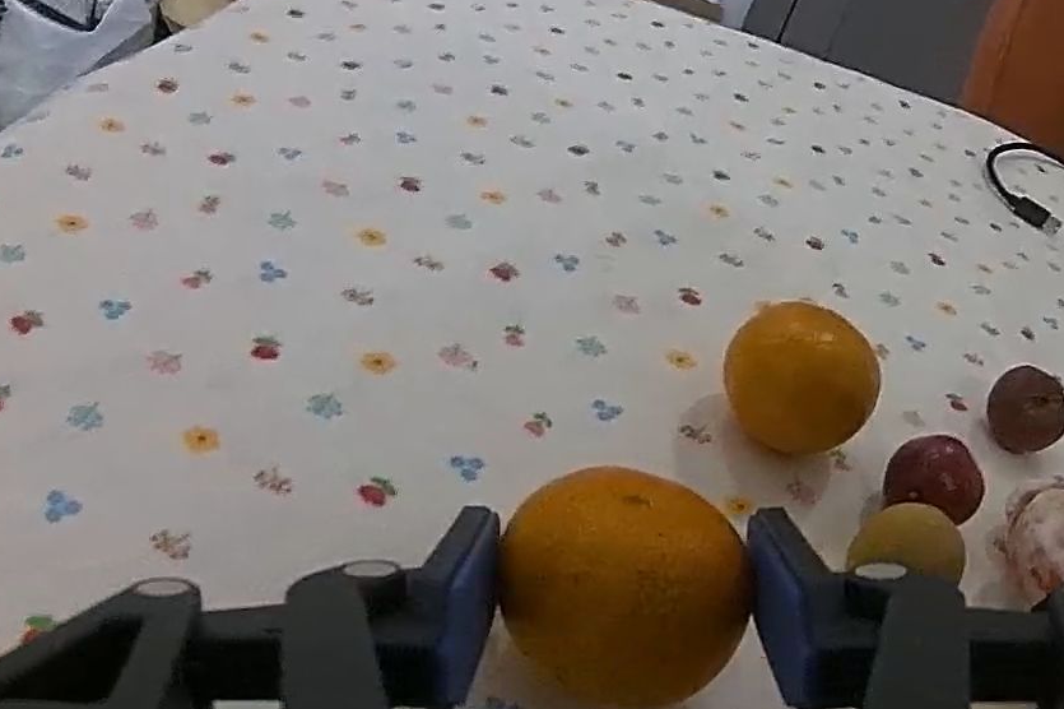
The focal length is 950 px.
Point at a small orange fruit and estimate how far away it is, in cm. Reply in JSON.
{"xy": [798, 365], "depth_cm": 21.9}
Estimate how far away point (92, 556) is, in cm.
14.5
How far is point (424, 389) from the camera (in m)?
0.21
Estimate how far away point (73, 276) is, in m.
0.20
